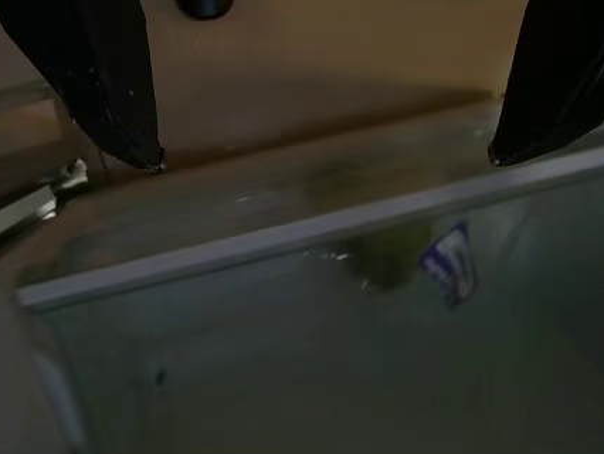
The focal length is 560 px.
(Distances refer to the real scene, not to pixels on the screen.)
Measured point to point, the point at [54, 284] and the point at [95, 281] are twenty-three millimetres apart.
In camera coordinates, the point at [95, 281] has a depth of three hundred thirty-one millimetres.
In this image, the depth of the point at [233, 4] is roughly six hundred forty-six millimetres.
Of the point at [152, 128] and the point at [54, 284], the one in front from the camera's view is the point at [152, 128].
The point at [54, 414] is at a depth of three hundred nineteen millimetres.
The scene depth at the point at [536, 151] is ninety-nine millimetres.
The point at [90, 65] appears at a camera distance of seventy-four millimetres.
